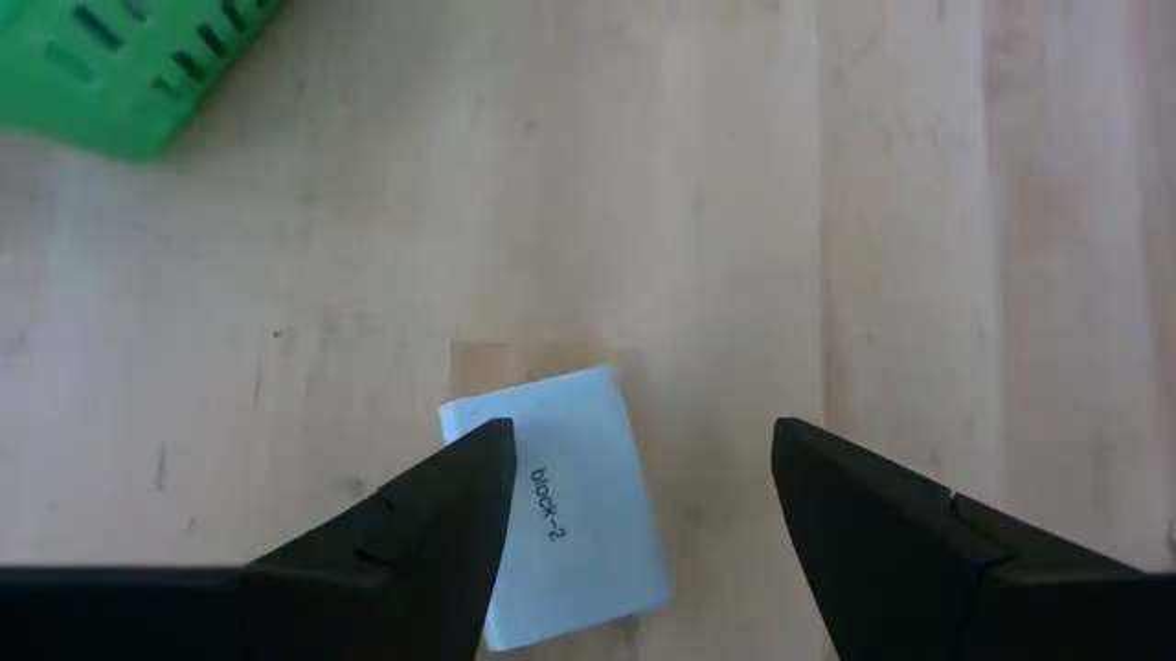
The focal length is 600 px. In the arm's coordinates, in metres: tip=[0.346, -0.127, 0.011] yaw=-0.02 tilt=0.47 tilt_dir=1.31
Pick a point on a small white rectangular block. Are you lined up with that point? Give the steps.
Small white rectangular block: pixel (559, 533)
Spot straight below the gripper: (646, 439)
Error right in the image ≈ -0.017 m
Error up in the image ≈ -0.016 m
Image right, in the arm's axes = (cos(yaw), sin(yaw)) = (cos(-0.02), sin(-0.02)) = (1.000, -0.020)
Image up, in the arm's axes = (-sin(yaw), cos(yaw)) = (0.020, 1.000)
Move = error right × image right + error up × image up = -0.017 × (1.000, -0.020) + (-0.016) × (0.020, 1.000) = (-0.017, -0.016) m
New position = tip + move = (0.346, -0.127) + (-0.017, -0.016) = (0.329, -0.143) m
Length of the move = √((-0.017)² + (-0.016)²) = 0.023 m
Lined up (within 0.02 m)? 0.023 ≥ 0.02, so no
